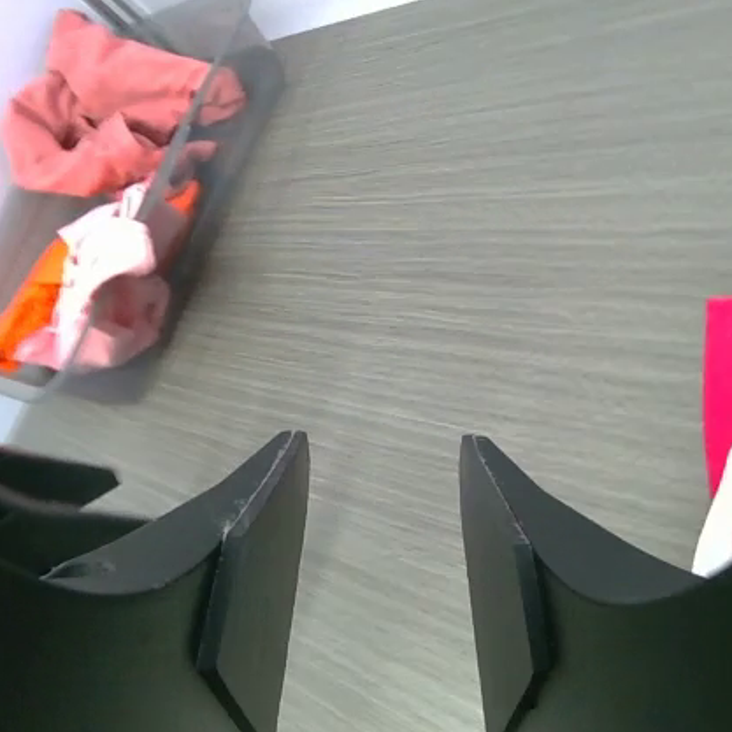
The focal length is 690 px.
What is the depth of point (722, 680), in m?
0.040
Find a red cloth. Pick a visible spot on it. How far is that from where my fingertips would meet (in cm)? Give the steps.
Where the fingertips would meet: pixel (379, 454), depth ≈ 14.9 cm
Red cloth: pixel (86, 130), depth ≈ 74.0 cm
Forward = object depth - fingertip depth = 74.0 - 14.9 = 59.1 cm
Right of the fingertips ≈ -32.9 cm
Down from the fingertips ≈ -27.9 cm
Straight-line distance = sqrt(forward^2 + right^2 + down^2) = sqrt(59.1^2 + (-32.9)^2 + (-27.9)^2) = 73.2 cm
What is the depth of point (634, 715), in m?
0.054
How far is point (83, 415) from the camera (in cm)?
65.6
